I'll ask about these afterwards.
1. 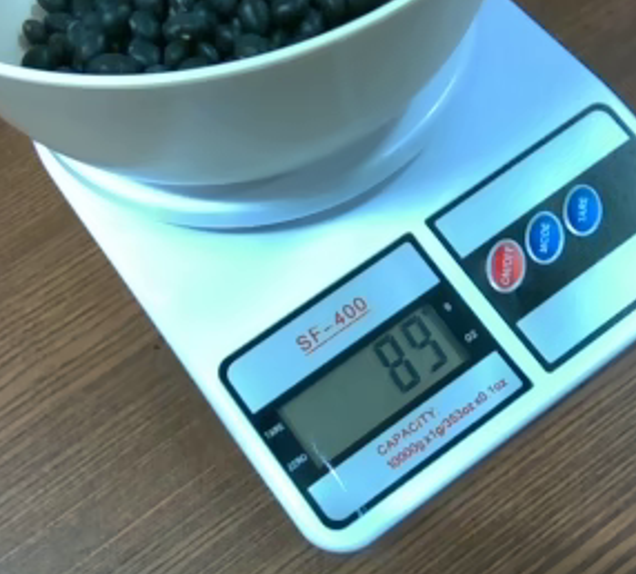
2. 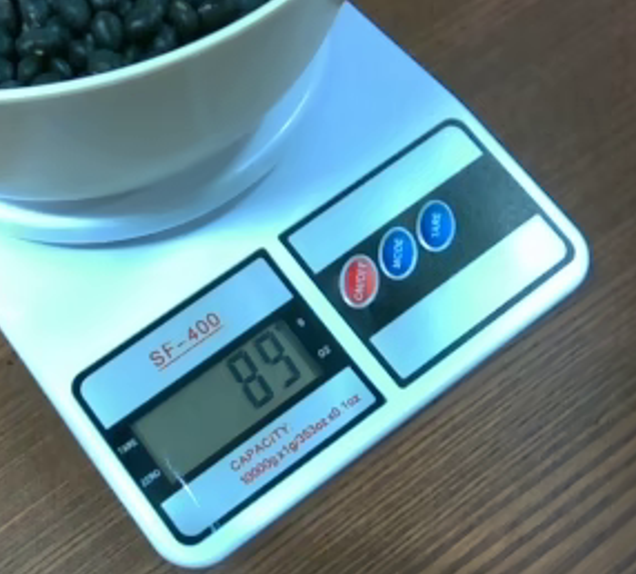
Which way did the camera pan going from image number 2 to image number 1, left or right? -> left
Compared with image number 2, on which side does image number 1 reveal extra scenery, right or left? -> left
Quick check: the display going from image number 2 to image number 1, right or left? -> right
